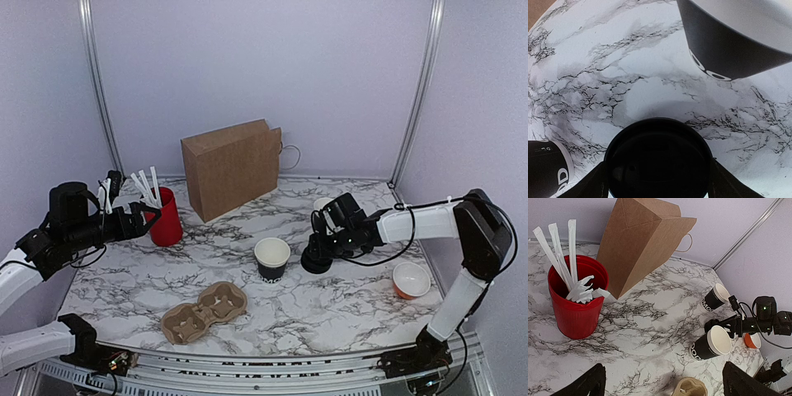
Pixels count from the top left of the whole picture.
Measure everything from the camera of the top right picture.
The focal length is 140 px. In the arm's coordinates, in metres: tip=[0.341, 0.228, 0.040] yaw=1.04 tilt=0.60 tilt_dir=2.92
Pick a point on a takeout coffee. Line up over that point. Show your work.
Takeout coffee: at (548, 170)
Spot straight below the gripper: (658, 170)
Error right in the image ≈ -0.112 m
Error up in the image ≈ -0.019 m
Image right, in the arm's axes = (cos(yaw), sin(yaw)) = (cos(1.04), sin(1.04)) = (0.506, 0.862)
Image up, in the arm's axes = (-sin(yaw), cos(yaw)) = (-0.862, 0.506)
Move = error right · image right + error up · image up = -0.112 · (0.506, 0.862) + (-0.019) · (-0.862, 0.506) = (-0.040, -0.106) m
New position = tip + move = (0.341, 0.228) + (-0.040, -0.106) = (0.301, 0.122) m
Length of the move = √((-0.040)² + (-0.106)²) = 0.113 m
Lined up before the move (within 0.02 m)? 0.113 ≥ 0.02, so no
